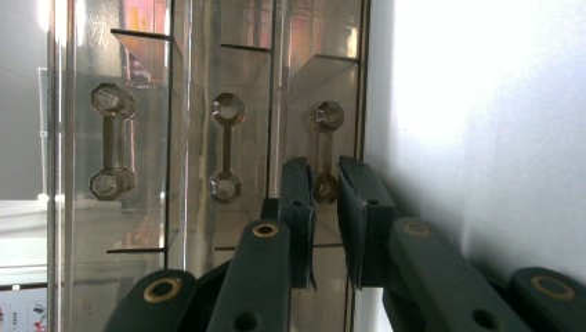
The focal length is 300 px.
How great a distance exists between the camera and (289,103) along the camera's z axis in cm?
9.7

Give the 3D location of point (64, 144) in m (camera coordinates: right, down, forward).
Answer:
(-0.062, -0.006, 0.080)

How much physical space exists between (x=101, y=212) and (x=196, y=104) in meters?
0.041

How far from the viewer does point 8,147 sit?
3.740 feet

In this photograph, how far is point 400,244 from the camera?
0.199ft

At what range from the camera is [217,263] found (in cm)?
9.5

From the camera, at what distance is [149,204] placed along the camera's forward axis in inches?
3.46

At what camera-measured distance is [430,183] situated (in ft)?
0.269

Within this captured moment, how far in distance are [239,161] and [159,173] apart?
24 millimetres

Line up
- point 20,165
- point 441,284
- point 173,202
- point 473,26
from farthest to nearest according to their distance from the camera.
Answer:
1. point 20,165
2. point 173,202
3. point 473,26
4. point 441,284

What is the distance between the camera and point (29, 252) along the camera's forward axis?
41.27 inches

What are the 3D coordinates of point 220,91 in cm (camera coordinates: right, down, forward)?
(-2.2, -2.3, 9.1)

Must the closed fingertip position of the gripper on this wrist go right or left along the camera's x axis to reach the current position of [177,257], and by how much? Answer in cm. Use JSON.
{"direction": "left", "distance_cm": 4.5}

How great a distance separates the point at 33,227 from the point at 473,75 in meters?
1.478

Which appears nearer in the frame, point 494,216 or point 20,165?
point 494,216

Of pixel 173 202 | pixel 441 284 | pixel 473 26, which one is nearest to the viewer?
pixel 441 284

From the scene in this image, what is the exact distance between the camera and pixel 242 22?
93 mm

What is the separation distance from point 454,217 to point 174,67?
87 millimetres

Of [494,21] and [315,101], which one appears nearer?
[494,21]

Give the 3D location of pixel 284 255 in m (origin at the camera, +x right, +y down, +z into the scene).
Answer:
(-0.002, 0.017, 0.057)

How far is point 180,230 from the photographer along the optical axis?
9.1 cm

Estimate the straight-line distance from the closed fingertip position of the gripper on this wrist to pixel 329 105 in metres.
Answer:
0.033

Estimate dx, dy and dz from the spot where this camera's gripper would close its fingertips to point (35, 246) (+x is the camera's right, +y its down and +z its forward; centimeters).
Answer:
(-93.7, 28.2, 95.6)

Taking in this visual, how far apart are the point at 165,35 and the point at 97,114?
3.0 cm

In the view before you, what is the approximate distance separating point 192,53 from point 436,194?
3.16 inches

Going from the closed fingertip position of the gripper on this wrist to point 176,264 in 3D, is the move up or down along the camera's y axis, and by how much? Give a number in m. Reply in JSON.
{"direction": "down", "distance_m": 0.023}

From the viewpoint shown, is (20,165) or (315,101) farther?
(20,165)
